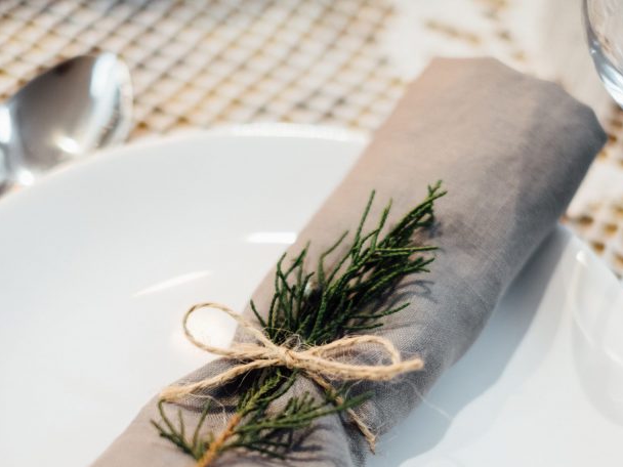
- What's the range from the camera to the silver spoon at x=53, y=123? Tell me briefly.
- The distance between the lens and the silver spoon at x=53, y=123 is 53cm.
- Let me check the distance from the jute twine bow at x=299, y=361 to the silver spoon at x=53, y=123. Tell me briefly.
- From the jute twine bow at x=299, y=361 to the silver spoon at x=53, y=123 it is 17cm.
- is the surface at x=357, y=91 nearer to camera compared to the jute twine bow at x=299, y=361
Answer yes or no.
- no
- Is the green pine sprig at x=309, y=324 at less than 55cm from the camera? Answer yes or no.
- yes
